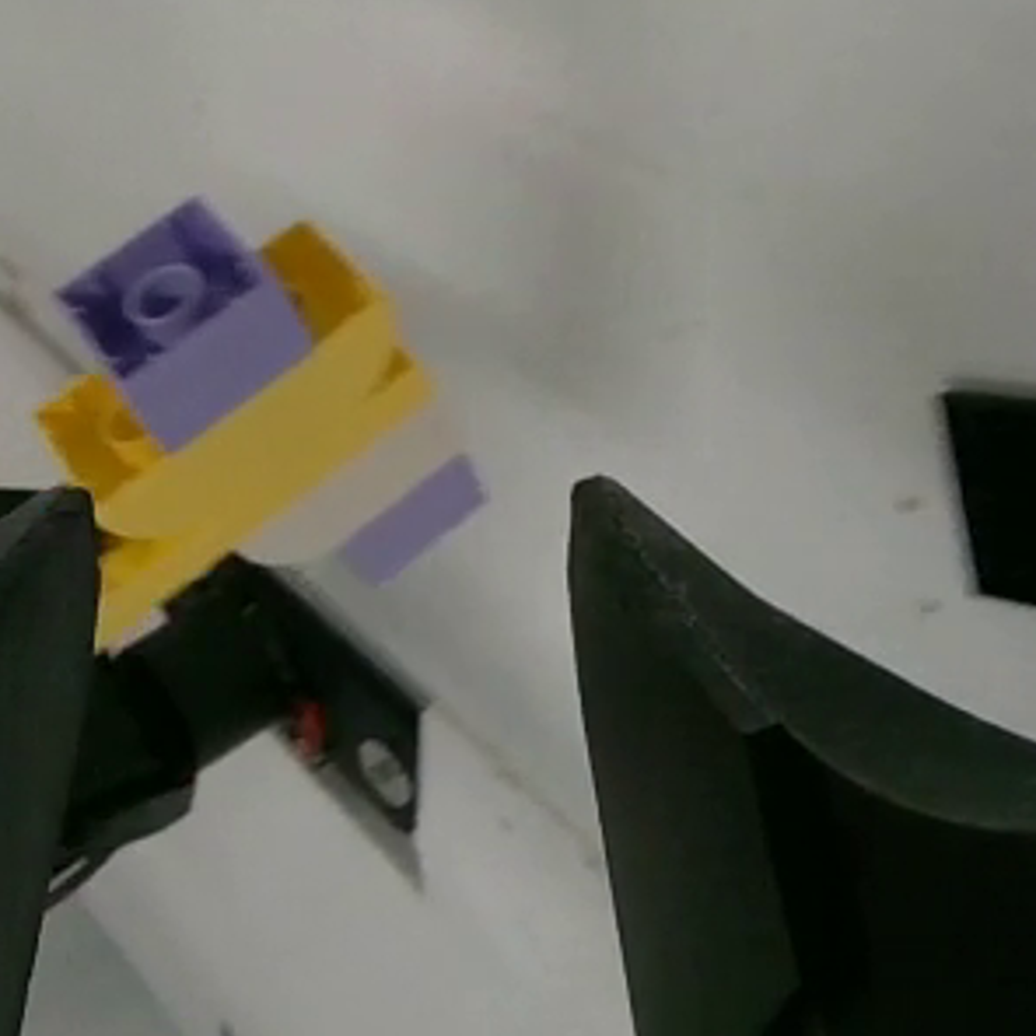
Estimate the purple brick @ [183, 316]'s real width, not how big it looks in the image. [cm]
3.1 centimetres
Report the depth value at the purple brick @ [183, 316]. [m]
0.230 metres
